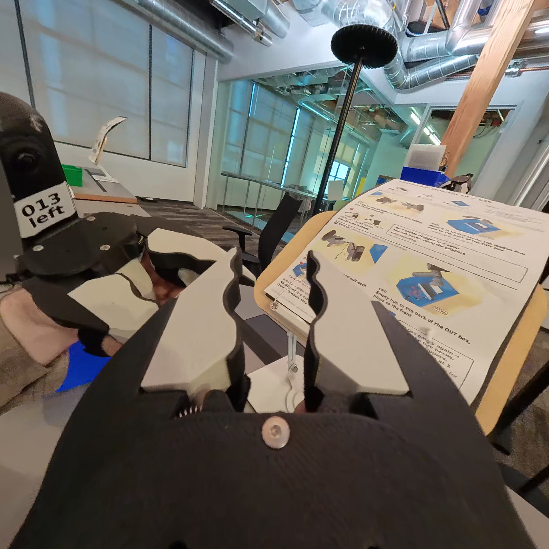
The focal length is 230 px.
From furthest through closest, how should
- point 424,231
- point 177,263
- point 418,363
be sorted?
point 424,231, point 177,263, point 418,363

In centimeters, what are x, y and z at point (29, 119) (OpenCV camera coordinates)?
(-12.9, -8.1, 12.1)

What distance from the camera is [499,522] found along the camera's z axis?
41 mm

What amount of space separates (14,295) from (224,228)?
65.91 inches

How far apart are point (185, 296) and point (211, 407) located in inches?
1.90

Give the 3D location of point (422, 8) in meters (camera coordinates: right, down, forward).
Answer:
(1.896, -3.403, 2.946)

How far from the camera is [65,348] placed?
8.59 inches

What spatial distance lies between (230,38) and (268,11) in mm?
1531

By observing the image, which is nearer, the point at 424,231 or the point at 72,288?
the point at 72,288

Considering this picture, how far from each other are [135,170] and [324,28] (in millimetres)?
3773

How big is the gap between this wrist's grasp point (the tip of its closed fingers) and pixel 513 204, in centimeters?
428.0

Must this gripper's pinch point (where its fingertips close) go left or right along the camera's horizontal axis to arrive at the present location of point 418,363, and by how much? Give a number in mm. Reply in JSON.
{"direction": "right", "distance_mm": 43}

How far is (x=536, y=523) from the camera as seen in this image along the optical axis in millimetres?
323

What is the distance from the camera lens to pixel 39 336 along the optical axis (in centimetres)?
20.5

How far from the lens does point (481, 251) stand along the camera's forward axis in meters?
0.32

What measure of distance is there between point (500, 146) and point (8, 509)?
13.889 ft

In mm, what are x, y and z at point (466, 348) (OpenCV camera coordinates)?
(219, 85, 263)

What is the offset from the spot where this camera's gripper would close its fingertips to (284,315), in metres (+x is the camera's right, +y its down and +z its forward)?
(0.014, 0.075, 0.183)

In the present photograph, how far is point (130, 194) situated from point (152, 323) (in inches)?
78.95

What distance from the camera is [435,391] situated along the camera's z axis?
0.203ft

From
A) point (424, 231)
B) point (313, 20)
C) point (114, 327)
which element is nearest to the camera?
point (114, 327)

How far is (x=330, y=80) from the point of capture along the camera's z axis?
4.04m

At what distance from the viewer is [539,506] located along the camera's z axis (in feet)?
3.34

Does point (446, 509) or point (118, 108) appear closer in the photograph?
point (446, 509)

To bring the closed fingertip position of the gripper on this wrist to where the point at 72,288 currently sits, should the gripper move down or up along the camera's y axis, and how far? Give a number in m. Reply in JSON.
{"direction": "down", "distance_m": 0.024}

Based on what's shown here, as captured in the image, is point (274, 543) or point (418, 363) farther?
point (418, 363)

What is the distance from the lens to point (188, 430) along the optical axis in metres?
0.05
